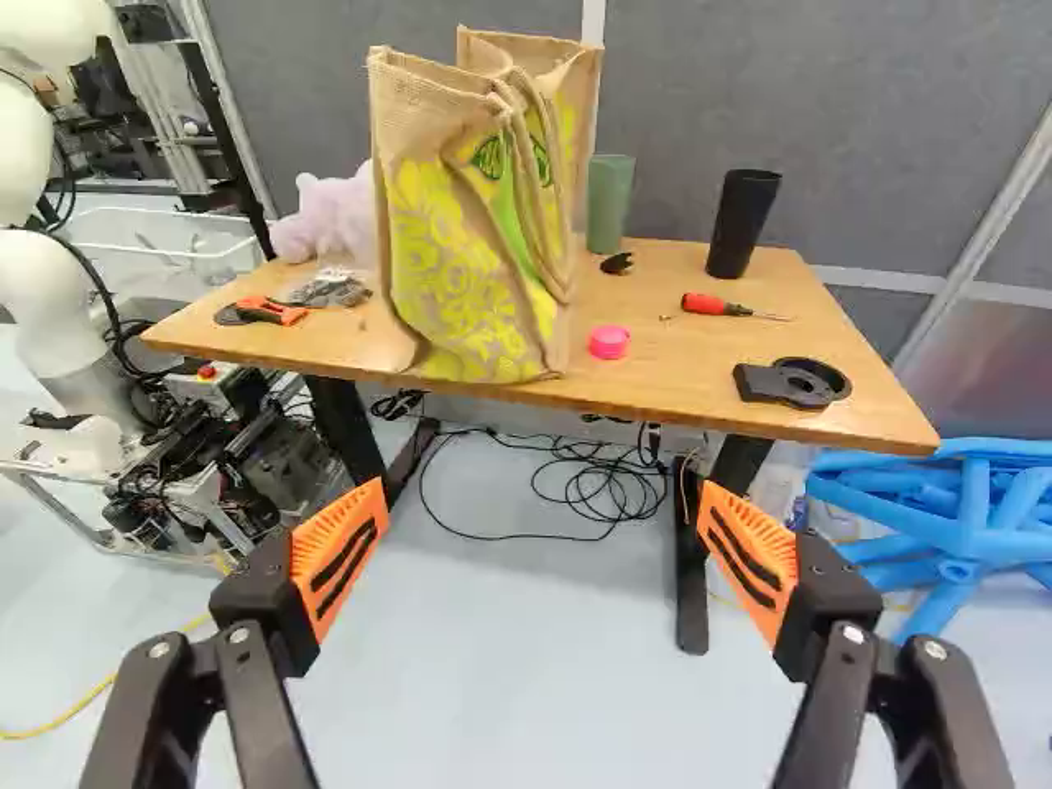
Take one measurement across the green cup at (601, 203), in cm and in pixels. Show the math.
True size: about 7.8 cm
Opposite edges: (588, 203), (627, 205)
Size in pixels = sqrt((627 - 588)^2 + (205 - 203)^2) = 39 px
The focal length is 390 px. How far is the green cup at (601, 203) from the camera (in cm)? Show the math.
Depth = focal length * true size / size in pixels = 390 * 7.8 / 39 = 78.0 cm
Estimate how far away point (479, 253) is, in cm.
38.7
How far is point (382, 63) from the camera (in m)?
0.263
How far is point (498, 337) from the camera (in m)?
0.447
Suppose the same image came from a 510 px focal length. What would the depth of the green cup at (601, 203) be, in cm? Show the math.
Depth = focal length * true size / size in pixels = 510 * 7.8 / 39 = 102.0 cm
